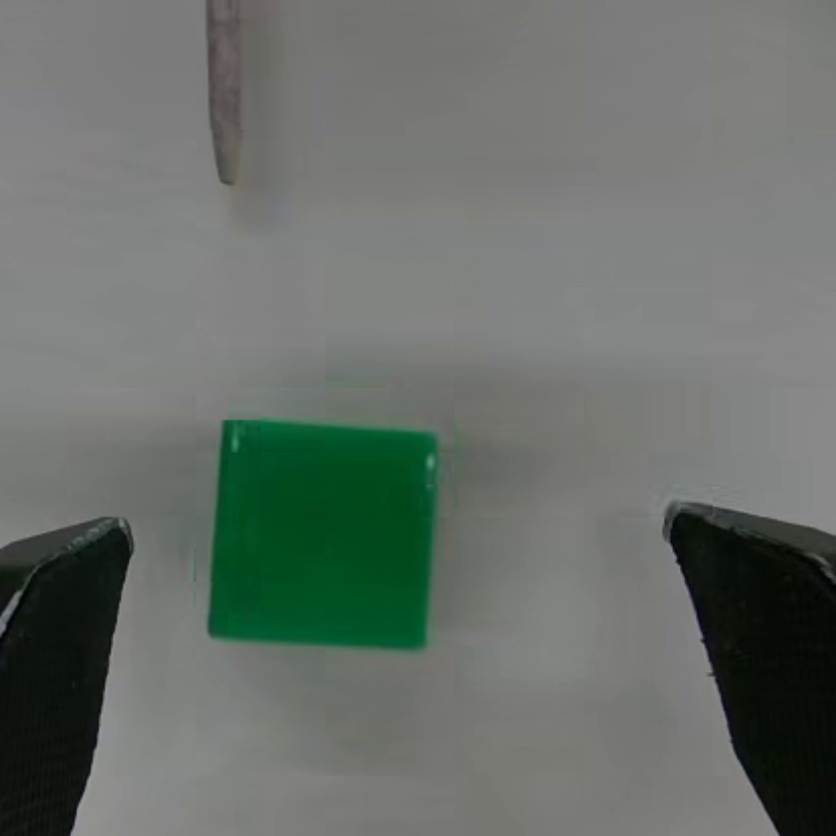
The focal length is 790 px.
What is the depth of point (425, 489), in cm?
10.3
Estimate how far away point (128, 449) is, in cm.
12.1
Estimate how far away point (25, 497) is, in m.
0.122
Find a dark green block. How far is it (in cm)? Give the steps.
Position in the image: (328, 509)
Edge pixels: (316, 641), (331, 426)
Span in pixels = √((331 − 316)² + (641 − 426)²) = 216 px
Physical span ≈ 2.8 cm
Depth = focal length × physical span ÷ span in pixels = 790 × 2.8 ÷ 216 = 10.2 cm
